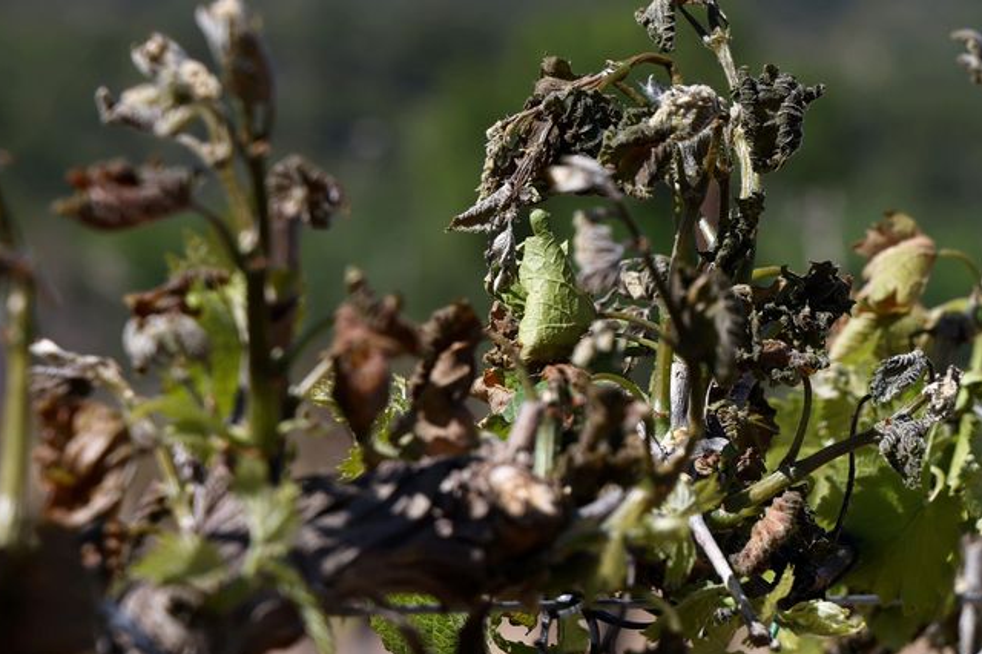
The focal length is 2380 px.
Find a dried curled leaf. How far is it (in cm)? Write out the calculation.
Location: (533, 158)
Opposite edges: (487, 287), (580, 77)
Size in pixels = √((580 − 487)² + (287 − 77)²) = 230 px
True size ≈ 8.3 cm
Distance from the camera = focal length × true size / size in pixels = 2380 × 8.3 / 230 = 85.9 cm
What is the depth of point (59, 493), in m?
0.80
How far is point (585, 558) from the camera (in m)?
0.81
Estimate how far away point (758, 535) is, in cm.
89.0
